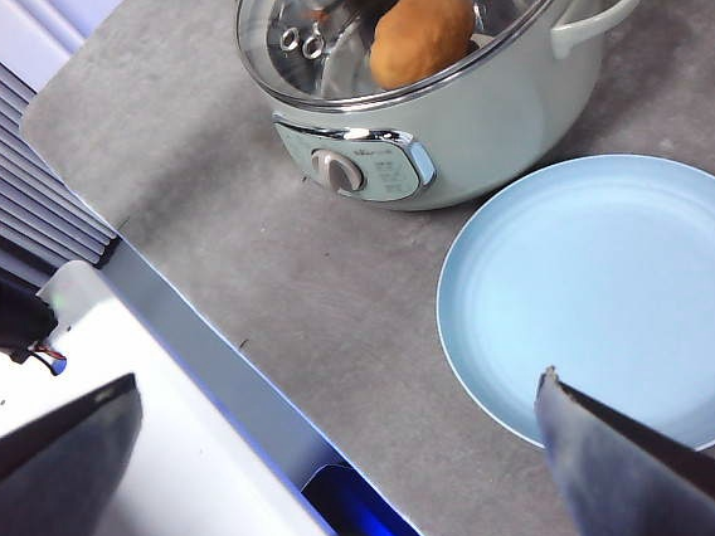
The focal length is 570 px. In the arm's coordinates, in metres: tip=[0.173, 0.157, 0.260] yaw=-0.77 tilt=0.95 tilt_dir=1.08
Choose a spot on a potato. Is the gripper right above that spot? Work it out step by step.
Potato: pixel (421, 35)
Spot straight below the gripper: (485, 524)
Gap right in the image ≈ 0.007 m, ignoring height (the point only appears left of the landing spot because of the viewpoint)
Gap up in the image ≈ 0.291 m
Image right, in the arm's axes = (cos(yaw), sin(yaw)) = (cos(-0.77), sin(-0.77)) = (0.718, -0.696)
Image up, in the arm's axes = (-sin(yaw), cos(yaw)) = (0.696, 0.718)
Move = gap right · image right + gap up · image up = 0.007 · (0.718, -0.696) + 0.291 · (0.696, 0.718) = (0.208, 0.204) m
Goal = tip + move = (0.173, 0.157) + (0.208, 0.204) = (0.381, 0.361) m
Distance to move = √(0.208² + 0.204²) = 0.291 m
Lined up (within 0.02 m)? 0.291 ≥ 0.02, so no
